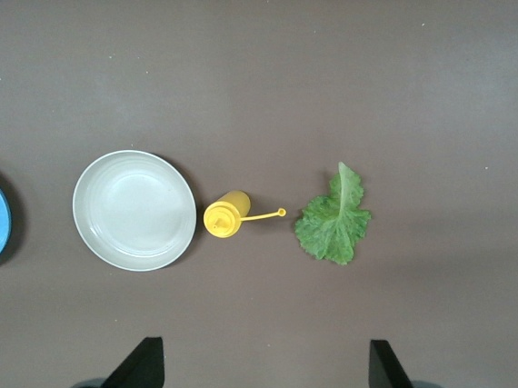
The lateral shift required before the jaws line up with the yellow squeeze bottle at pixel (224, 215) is 7 cm to the left.
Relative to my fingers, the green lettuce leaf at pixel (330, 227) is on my right.
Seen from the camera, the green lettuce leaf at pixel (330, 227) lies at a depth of 58 cm.
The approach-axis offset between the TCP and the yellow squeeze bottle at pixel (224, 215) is 28 cm.
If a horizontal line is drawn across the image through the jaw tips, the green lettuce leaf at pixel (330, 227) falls above it.
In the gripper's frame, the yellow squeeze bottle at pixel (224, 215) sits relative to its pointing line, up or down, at 3 cm up.
